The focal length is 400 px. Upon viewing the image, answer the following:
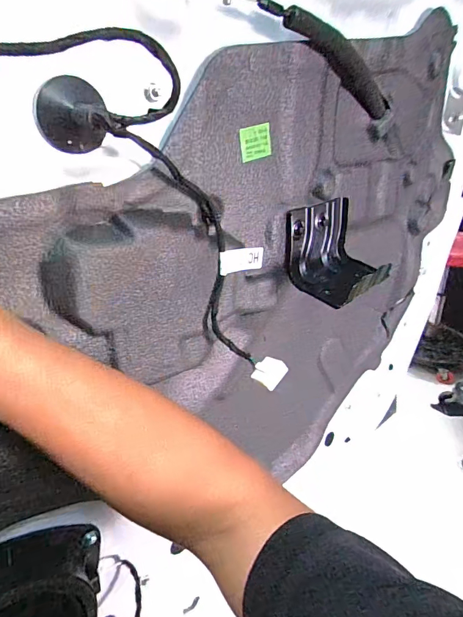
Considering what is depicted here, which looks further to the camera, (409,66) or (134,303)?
(409,66)

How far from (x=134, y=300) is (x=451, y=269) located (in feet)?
5.168

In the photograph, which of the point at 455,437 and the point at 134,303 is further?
the point at 455,437

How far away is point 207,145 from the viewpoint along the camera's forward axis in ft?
1.063

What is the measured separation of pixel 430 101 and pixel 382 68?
0.373 ft

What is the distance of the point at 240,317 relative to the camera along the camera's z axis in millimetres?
398

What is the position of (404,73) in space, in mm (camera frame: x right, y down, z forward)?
(198, -270, 463)

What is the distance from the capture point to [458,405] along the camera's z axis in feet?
4.497

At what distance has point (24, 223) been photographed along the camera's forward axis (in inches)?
9.83

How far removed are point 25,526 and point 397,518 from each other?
4.093 feet

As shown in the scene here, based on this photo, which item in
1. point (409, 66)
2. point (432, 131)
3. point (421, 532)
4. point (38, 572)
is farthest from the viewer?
point (421, 532)

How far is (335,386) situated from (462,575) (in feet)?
2.894

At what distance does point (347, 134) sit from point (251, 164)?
147 mm

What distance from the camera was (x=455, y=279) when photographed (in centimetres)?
154.7

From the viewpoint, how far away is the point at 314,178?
414 millimetres

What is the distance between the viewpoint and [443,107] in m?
0.558

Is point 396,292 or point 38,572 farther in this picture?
point 396,292

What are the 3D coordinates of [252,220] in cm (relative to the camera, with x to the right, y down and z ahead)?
(2.0, -8.2, 38.0)

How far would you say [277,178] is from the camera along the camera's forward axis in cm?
38.2

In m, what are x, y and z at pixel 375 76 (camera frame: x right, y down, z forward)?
(0.157, -0.252, 0.440)

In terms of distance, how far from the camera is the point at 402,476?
1.342 meters

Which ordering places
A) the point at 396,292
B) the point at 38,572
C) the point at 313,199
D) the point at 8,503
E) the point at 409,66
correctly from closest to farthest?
the point at 8,503 < the point at 38,572 < the point at 313,199 < the point at 409,66 < the point at 396,292

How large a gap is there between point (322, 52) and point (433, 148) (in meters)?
0.265
